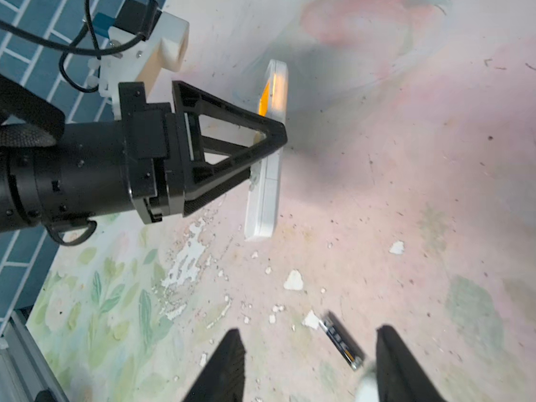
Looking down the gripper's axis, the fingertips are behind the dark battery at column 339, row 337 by 4.1 in.
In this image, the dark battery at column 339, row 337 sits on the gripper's right.
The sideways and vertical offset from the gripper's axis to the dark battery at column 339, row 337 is 1.2 in right and 5.5 in down.
